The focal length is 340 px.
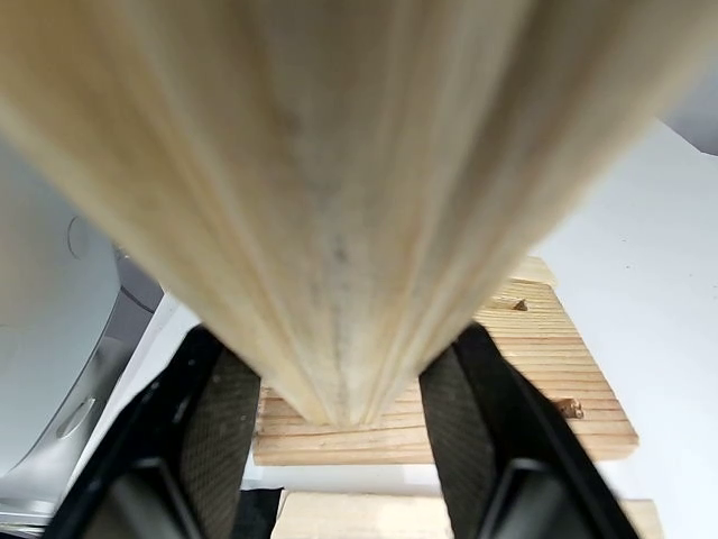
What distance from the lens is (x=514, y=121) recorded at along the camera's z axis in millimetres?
48

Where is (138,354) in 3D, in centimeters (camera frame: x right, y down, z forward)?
(-14.6, 4.4, 23.3)

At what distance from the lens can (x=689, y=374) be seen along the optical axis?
0.266 m

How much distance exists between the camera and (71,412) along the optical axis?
19.5cm

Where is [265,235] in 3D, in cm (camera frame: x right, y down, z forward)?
(-1.4, -0.9, 5.5)

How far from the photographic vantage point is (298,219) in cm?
5.3

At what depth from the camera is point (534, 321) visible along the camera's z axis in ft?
0.830

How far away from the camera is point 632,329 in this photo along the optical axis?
11.43 inches

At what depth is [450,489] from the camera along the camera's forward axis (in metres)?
0.072

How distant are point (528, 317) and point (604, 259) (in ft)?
0.533

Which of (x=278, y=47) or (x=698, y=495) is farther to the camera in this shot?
(x=698, y=495)

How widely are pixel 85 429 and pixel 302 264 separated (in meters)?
0.223

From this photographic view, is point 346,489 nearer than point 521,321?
Yes

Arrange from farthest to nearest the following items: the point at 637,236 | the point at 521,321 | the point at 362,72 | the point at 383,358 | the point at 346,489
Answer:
the point at 637,236
the point at 521,321
the point at 346,489
the point at 383,358
the point at 362,72

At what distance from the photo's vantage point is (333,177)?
1.93 inches

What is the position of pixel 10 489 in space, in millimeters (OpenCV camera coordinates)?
(-187, 109, 179)

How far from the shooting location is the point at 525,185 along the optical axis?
57 millimetres

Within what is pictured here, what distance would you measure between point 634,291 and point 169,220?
1.301 feet

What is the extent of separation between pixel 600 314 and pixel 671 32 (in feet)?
1.006

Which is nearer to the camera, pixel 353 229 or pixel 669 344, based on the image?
pixel 353 229

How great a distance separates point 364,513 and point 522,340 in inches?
6.06

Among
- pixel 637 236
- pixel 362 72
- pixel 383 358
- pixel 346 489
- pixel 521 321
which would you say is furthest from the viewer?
pixel 637 236

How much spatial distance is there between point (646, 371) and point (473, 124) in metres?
0.315
